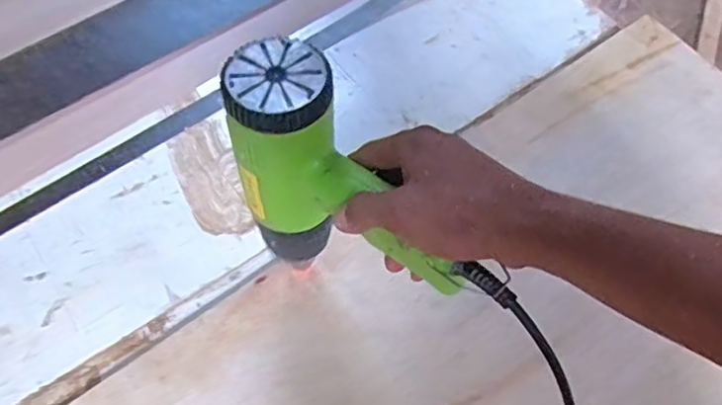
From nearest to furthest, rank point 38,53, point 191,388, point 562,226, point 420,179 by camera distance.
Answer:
point 562,226 → point 420,179 → point 191,388 → point 38,53

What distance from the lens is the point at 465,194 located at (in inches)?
13.16

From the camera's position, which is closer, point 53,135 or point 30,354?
point 30,354

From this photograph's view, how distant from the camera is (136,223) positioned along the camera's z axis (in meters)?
0.655

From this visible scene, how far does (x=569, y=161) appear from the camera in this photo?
27.62 inches

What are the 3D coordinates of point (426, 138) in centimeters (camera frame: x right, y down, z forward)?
(3.9, -3.8, 37.2)

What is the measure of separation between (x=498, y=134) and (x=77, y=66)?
19.84 inches

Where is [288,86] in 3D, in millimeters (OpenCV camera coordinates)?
(-45, -72, 388)

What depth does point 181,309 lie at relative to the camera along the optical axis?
0.617m

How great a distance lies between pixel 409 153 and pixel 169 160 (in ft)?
1.306

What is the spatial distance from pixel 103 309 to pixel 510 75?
0.532 meters

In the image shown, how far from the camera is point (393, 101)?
0.740 meters

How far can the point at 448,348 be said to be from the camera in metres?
0.584

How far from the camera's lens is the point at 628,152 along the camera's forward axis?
704 mm

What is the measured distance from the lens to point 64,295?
0.614m

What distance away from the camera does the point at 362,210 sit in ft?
1.247

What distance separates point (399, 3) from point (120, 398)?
56.5 cm

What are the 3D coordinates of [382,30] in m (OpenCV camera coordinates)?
(0.027, -0.217, 0.790)

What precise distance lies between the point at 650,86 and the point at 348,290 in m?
0.437

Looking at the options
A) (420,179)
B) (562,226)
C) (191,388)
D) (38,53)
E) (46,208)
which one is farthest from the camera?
(38,53)

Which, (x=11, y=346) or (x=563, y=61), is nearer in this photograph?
(x=11, y=346)

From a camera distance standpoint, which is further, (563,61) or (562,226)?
(563,61)

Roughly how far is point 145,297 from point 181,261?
49mm
